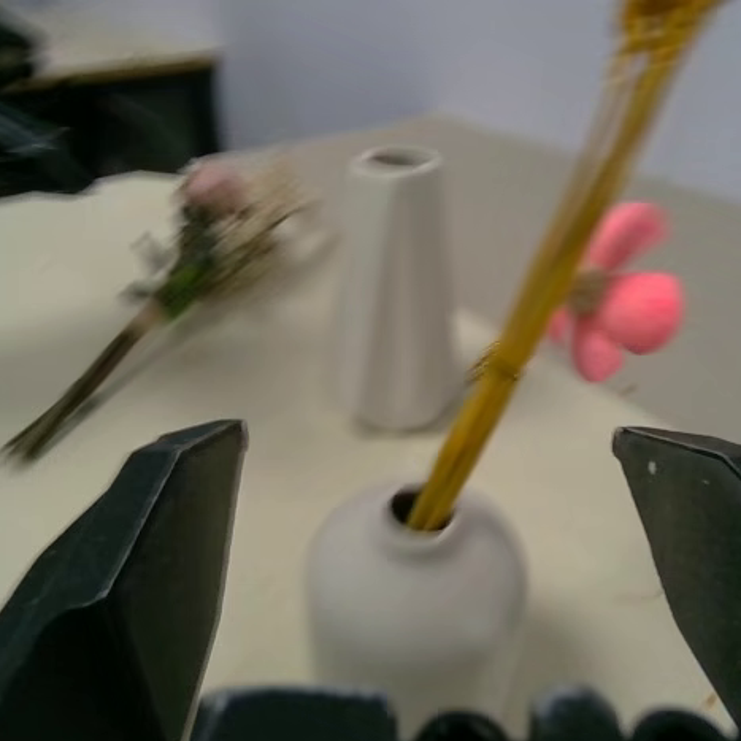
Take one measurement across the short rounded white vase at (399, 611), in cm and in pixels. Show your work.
True size ≈ 6.5 cm
Edges: (308, 611), (524, 611)
Size in the image = 524 − 308 = 216 px
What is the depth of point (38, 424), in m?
0.339
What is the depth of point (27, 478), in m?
0.314
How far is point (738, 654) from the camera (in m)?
0.072
